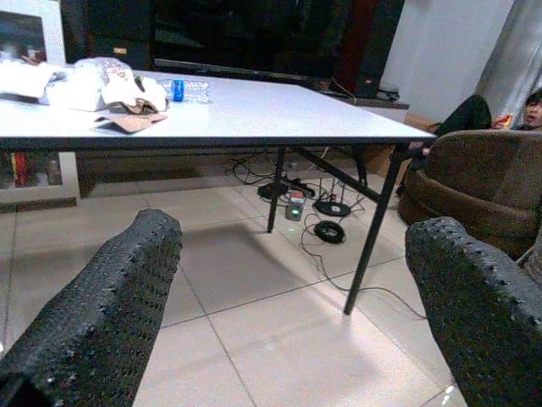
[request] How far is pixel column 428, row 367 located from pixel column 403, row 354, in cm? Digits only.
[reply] 8.2
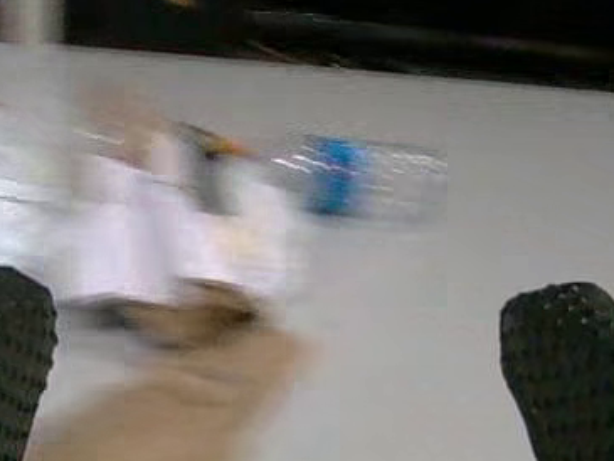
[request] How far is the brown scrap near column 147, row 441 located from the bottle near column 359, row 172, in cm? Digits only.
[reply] 25.7
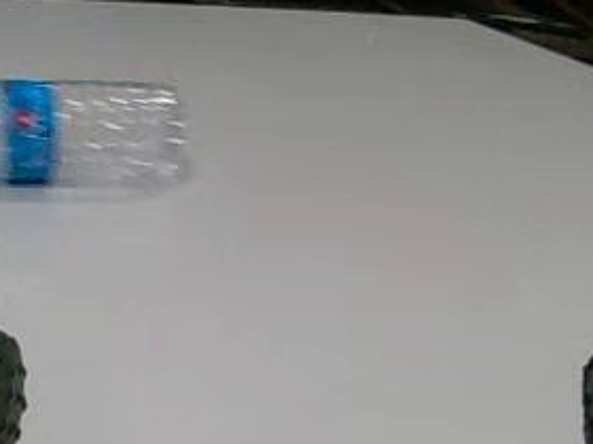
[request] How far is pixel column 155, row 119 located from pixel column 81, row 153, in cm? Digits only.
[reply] 4.1
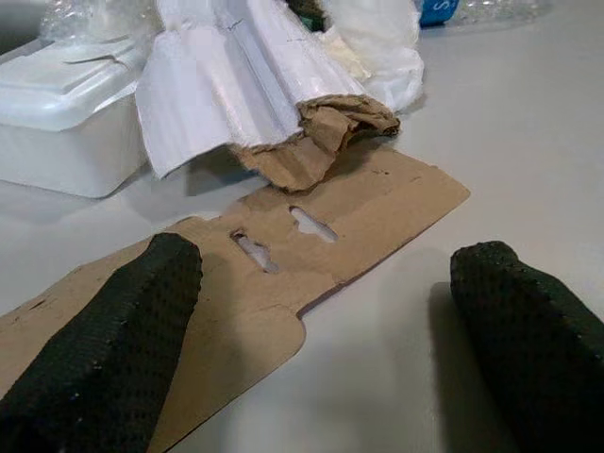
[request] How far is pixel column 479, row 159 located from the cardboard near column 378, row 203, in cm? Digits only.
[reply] 4.9
